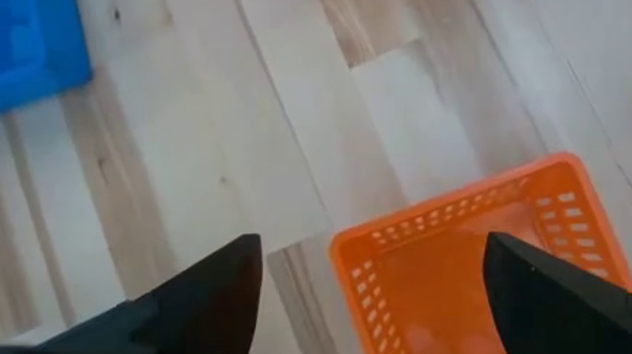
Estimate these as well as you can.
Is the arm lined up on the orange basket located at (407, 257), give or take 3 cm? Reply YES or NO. NO
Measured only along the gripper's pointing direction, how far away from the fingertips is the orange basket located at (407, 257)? 0.126 m
